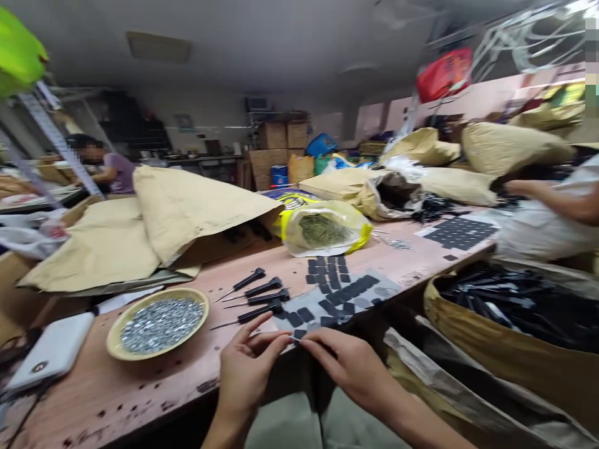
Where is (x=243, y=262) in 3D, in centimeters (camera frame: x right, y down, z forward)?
(-18.0, 15.8, 61.0)

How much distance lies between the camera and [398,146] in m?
1.462

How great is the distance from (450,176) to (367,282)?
3.596 feet

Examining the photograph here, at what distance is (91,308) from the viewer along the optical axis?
0.434 metres

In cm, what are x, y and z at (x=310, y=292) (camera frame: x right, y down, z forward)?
(2.6, 22.6, 50.1)

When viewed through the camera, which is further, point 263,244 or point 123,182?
point 123,182

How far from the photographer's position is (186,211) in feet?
2.396

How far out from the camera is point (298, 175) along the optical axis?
2590 mm

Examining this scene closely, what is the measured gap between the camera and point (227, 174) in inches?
152.28

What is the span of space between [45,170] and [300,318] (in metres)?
2.549

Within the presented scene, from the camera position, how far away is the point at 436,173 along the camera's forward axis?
119.5 cm

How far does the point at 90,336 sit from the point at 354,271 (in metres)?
0.629

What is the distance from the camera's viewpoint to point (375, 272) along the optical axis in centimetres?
58.1

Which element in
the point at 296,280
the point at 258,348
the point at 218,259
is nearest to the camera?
the point at 258,348

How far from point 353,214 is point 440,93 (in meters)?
1.463

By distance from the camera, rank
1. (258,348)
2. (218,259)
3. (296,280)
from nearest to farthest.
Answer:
(258,348)
(296,280)
(218,259)

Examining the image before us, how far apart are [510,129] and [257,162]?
2334 mm

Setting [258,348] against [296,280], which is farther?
[296,280]

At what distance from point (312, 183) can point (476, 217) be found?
77.0 centimetres

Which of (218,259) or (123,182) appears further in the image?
(123,182)

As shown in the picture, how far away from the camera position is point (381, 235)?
781 mm

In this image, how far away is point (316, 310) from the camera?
446mm

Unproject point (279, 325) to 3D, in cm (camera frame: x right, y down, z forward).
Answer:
(-4.3, 27.8, 41.0)
